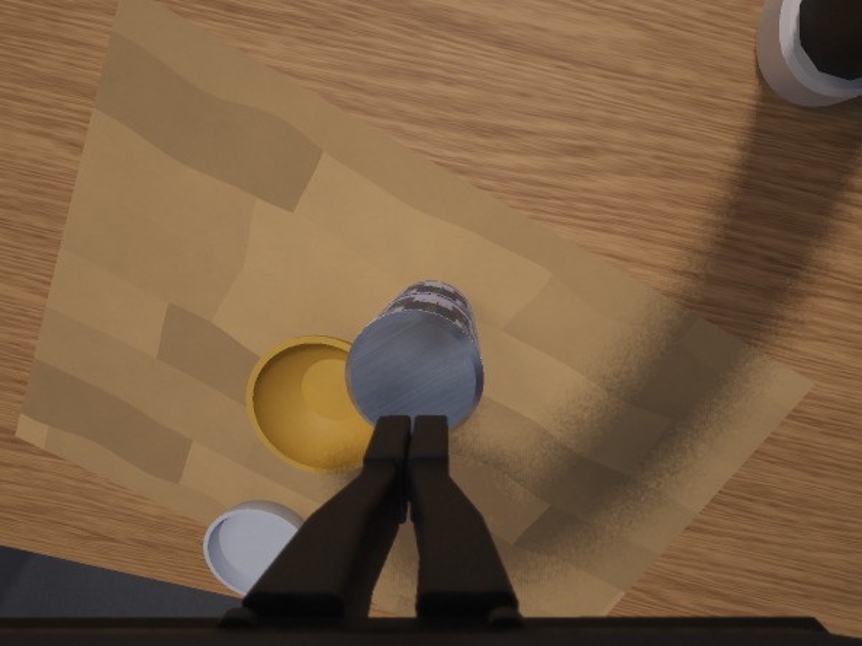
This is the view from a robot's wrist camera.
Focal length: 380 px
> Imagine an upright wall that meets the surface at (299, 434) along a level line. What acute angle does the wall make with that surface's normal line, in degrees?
52
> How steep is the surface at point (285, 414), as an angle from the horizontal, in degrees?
50
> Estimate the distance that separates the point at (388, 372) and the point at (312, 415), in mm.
165
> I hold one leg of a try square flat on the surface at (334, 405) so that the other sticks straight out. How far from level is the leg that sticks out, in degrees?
90
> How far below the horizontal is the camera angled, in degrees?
77
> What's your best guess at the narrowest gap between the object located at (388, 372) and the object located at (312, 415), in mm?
8
